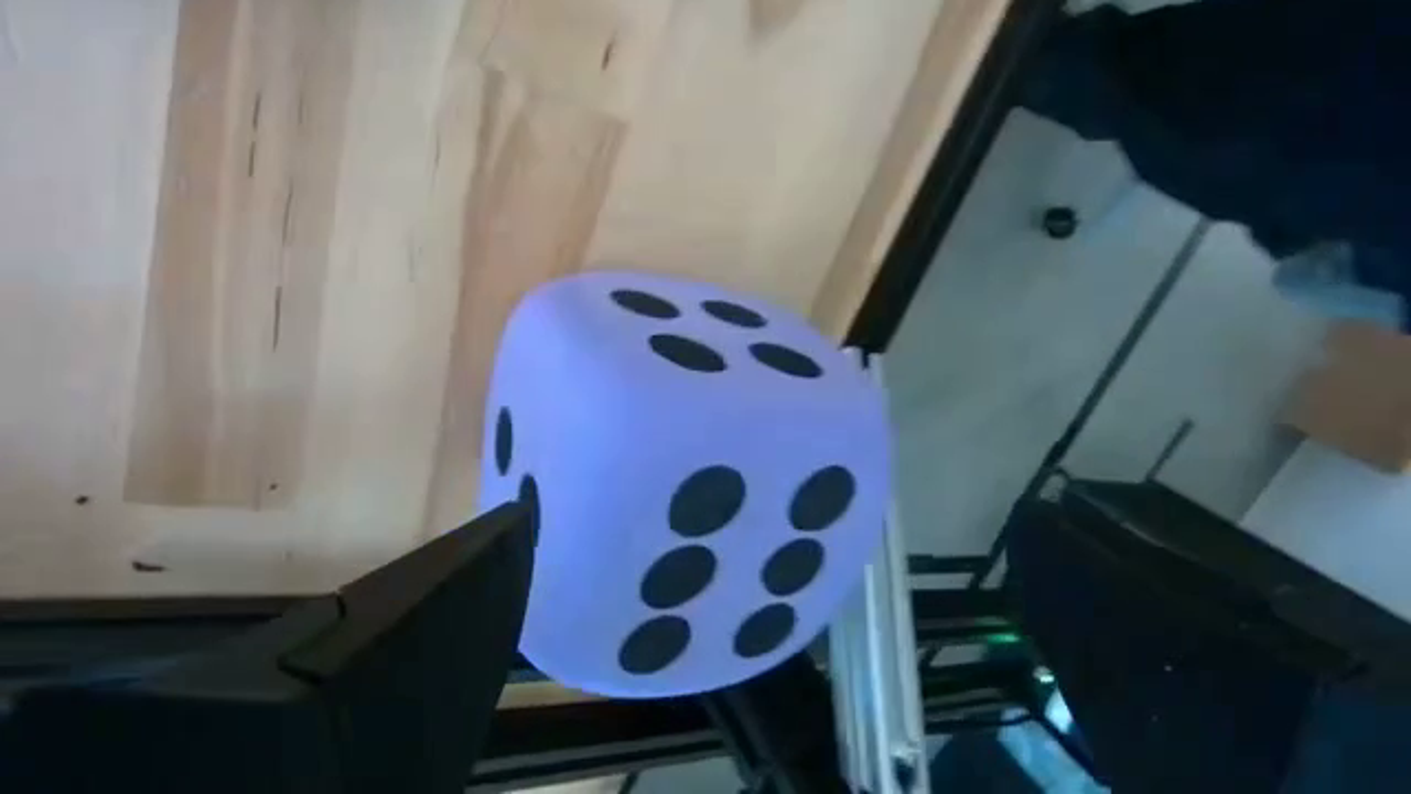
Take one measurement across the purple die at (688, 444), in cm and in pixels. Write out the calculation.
True size ≈ 10.2 cm
Endpoints: (670, 693), (700, 282)
Apparent size = √((700 - 670)² + (693 - 282)²) = 412 px
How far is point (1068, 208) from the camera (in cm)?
148.7
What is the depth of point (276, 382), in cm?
16.8
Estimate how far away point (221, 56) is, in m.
0.134
